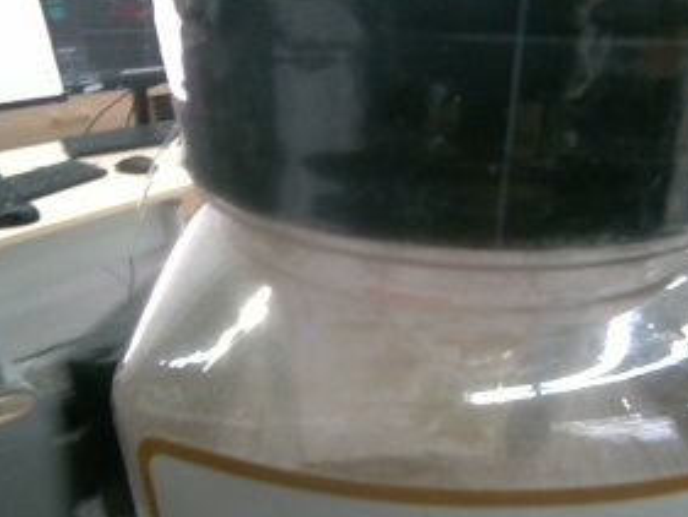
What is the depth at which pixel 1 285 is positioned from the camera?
148.0 cm

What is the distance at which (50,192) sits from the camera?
3.974 ft

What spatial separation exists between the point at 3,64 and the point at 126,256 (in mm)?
624

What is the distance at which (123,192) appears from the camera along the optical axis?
122.1cm

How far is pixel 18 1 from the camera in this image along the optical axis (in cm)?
124.9

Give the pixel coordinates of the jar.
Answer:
(473, 400)

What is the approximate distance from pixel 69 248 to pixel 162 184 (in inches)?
19.74

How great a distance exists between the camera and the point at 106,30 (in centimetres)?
141.7

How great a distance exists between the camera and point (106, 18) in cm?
140.8

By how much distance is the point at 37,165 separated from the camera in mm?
1357

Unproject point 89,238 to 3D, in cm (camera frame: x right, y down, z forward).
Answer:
(-74.2, -5.7, 160.6)

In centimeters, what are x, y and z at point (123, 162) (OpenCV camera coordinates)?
(-55.4, -24.1, 138.5)

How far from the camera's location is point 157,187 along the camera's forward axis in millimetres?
1248
